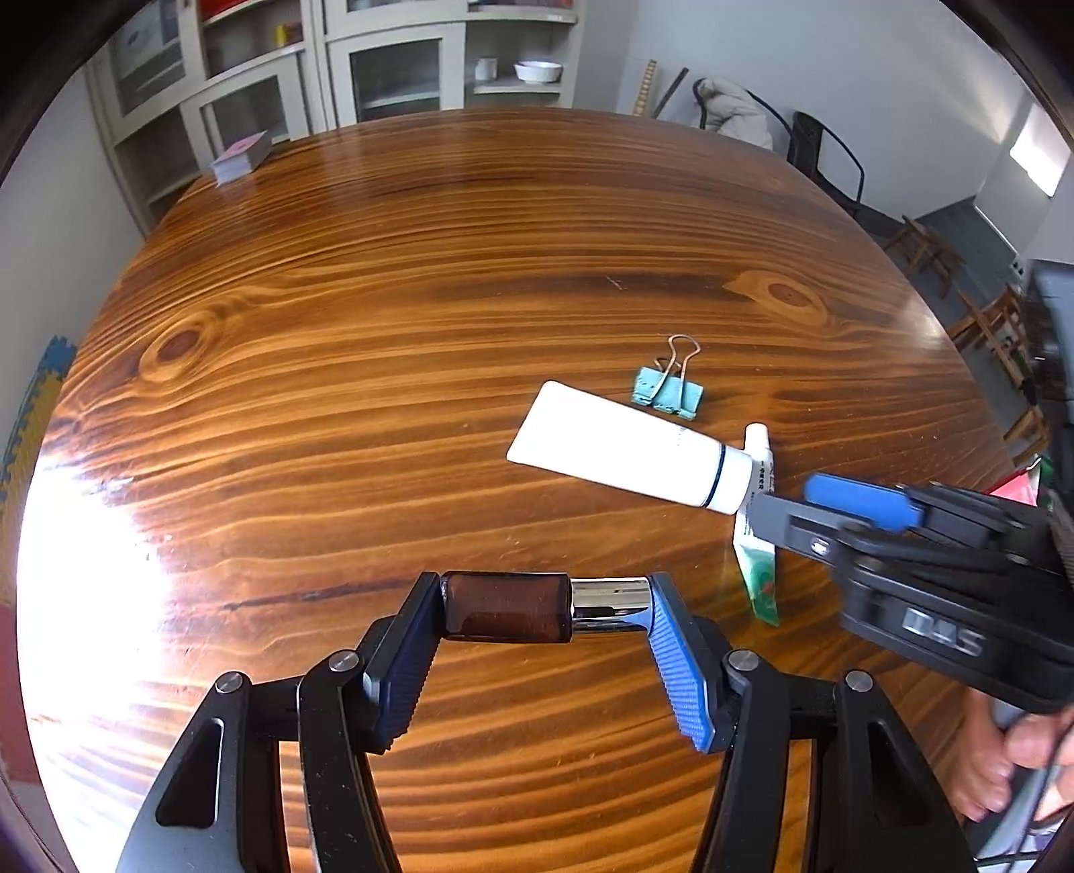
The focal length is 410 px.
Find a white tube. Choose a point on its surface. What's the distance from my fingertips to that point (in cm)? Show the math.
Where the fingertips would meet: at (541, 574), depth ≈ 13.1 cm
White tube: at (572, 432), depth ≈ 17.7 cm
Forward = object depth − fingertip depth = 17.7 − 13.1 = 4.6 cm
Right of the fingertips ≈ 1.3 cm
Down from the fingertips ≈ -5.0 cm
Total distance = √(forward² + right² + down²) = √(4.6² + 1.3² + (-5.0)²) = 6.9 cm
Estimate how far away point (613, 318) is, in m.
0.215
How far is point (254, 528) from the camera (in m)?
0.146
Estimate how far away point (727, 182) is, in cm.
33.8
